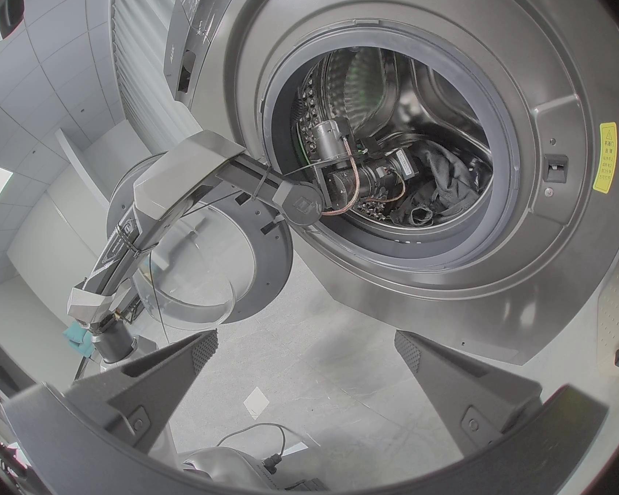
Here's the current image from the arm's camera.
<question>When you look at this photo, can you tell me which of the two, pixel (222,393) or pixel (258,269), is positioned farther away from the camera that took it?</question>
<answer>Pixel (222,393)</answer>
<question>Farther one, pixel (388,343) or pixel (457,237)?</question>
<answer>Pixel (388,343)</answer>
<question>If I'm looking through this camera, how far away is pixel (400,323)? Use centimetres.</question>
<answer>Roughly 45.7 centimetres</answer>
